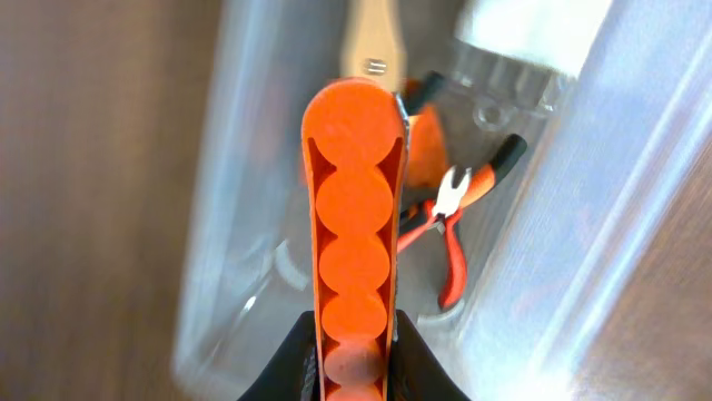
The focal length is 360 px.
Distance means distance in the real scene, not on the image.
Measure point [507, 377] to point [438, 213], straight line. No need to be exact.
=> 16 centimeters
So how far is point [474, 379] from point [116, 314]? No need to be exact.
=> 31 centimeters
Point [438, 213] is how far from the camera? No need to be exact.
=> 23 centimeters
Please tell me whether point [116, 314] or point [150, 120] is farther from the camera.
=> point [116, 314]
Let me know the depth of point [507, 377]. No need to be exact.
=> 28 centimeters
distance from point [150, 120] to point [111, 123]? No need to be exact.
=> 3 centimeters
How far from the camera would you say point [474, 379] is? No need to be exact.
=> 29 centimeters
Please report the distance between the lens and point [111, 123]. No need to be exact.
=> 27 centimeters
